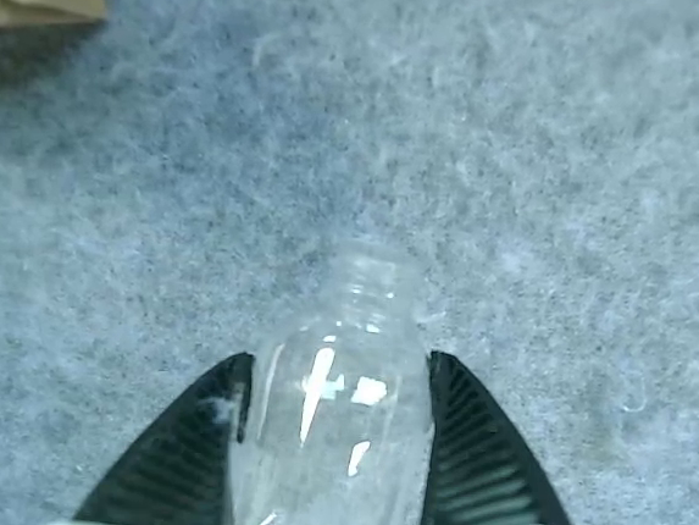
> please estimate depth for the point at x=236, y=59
141 millimetres
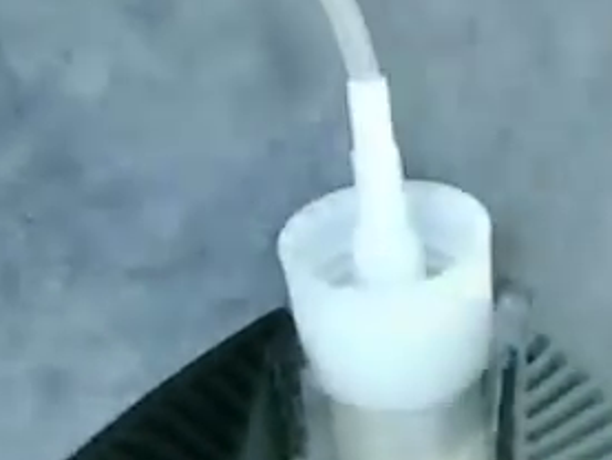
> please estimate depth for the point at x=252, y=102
115 millimetres
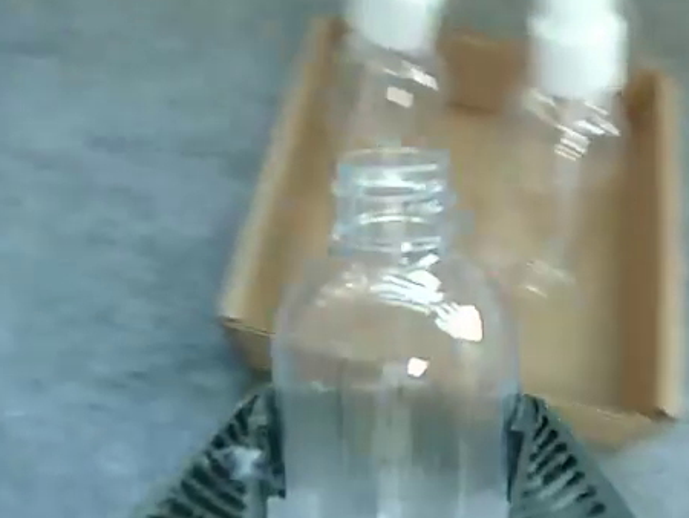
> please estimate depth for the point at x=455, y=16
364 millimetres
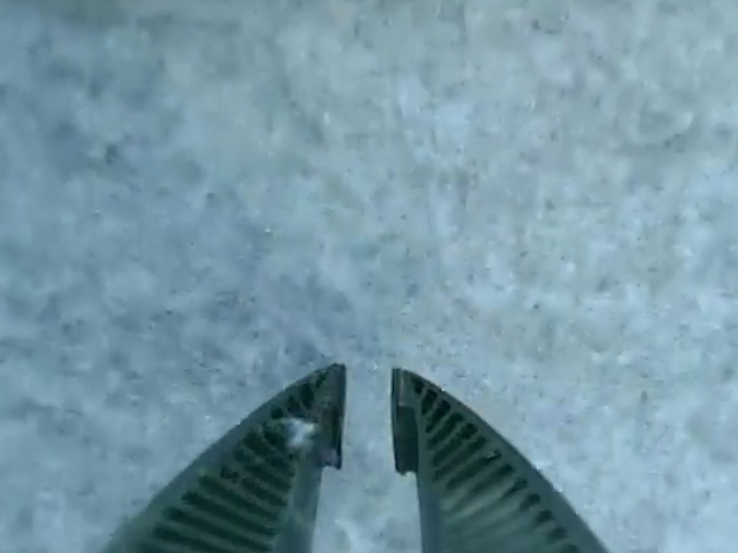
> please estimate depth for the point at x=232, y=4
144 millimetres
